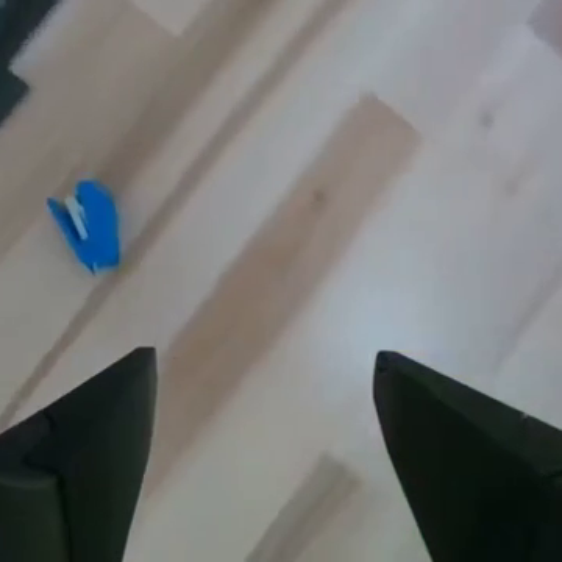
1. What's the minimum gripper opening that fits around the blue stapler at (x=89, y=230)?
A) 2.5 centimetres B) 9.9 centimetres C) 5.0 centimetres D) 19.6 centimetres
A
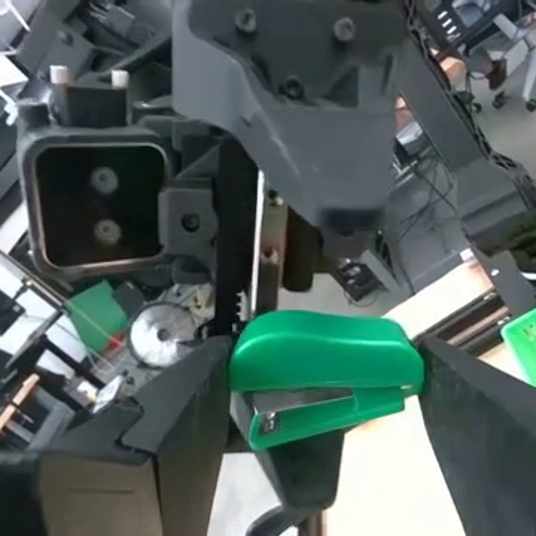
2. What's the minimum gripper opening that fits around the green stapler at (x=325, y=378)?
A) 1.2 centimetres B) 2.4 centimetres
B
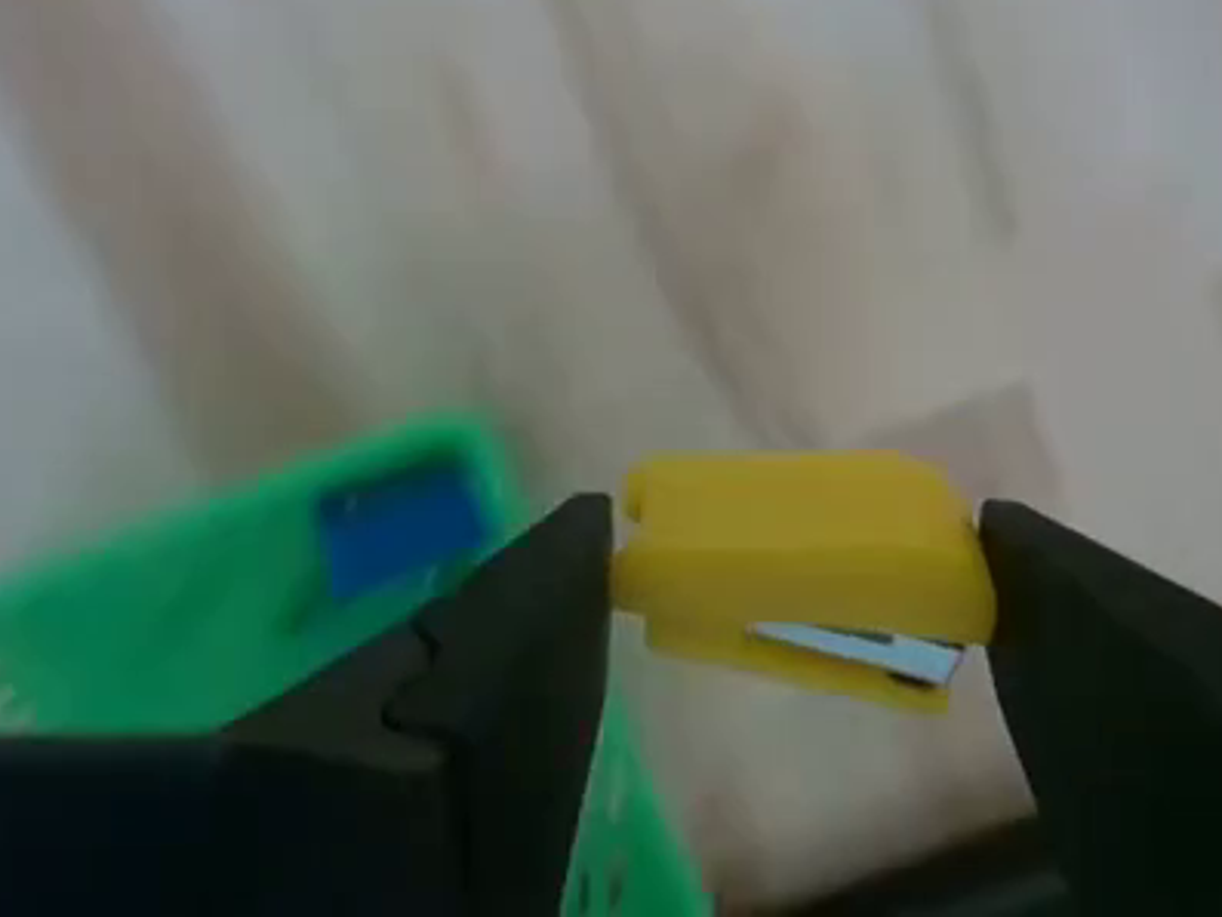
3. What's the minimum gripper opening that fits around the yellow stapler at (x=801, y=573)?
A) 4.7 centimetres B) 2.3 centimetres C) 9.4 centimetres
B
